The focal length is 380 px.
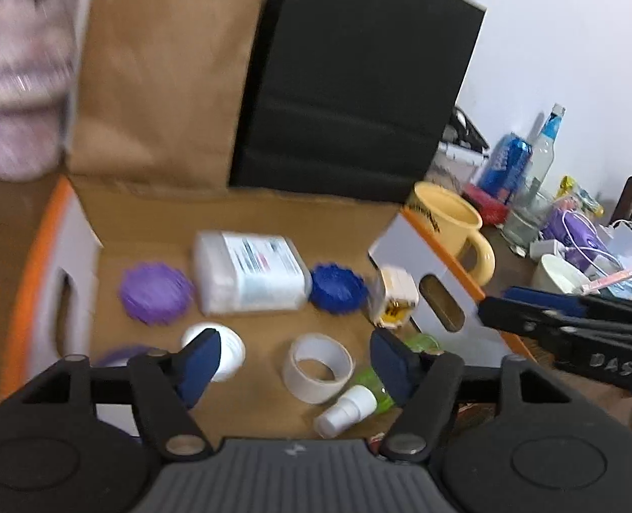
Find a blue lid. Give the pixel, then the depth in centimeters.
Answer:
(339, 287), 33.2 centimeters

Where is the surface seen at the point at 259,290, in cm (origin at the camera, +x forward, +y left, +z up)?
(27.6, 4.2, -2.6)

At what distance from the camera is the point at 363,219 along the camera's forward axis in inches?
15.17

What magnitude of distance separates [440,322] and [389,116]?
25.7 cm

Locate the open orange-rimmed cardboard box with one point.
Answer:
(47,230)

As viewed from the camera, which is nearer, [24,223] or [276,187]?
[24,223]

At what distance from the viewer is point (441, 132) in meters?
0.469

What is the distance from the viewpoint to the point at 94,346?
0.223 m

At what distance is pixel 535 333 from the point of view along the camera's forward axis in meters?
0.168

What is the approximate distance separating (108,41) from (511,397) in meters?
0.472

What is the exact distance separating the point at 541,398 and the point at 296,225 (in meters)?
0.295

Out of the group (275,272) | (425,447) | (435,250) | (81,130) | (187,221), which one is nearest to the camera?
(425,447)

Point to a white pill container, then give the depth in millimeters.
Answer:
[249,272], 274 millimeters

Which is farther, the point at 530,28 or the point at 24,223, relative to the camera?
the point at 530,28

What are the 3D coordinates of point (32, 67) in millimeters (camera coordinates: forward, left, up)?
(265, 288, 192)

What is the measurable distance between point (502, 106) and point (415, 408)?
701mm

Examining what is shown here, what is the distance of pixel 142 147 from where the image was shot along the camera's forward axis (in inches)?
15.62

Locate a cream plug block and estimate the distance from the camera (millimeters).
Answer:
(395, 300), 318 millimeters

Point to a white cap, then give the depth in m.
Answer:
[344,411], 0.226 m

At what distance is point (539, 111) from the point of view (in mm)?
634

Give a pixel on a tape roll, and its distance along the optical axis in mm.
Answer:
(318, 365), 278 mm

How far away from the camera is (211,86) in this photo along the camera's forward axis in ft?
1.254

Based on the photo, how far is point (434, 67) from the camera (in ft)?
1.336
